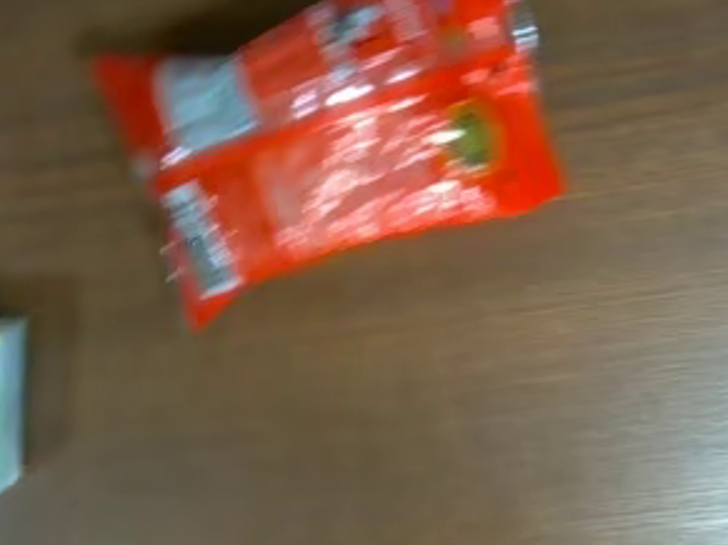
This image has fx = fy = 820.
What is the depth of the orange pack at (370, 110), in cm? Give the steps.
True size ~ 15.8 cm
Edge pixels: (155, 195), (535, 46)
Size in pixels = sqrt((535 - 155)**2 + (195 - 46)**2) = 408 px
Depth = focal length * true size / size in pixels = 820 * 15.8 / 408 = 31.8 cm
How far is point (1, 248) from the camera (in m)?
0.352
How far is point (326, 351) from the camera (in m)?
0.356
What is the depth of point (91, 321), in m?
0.357
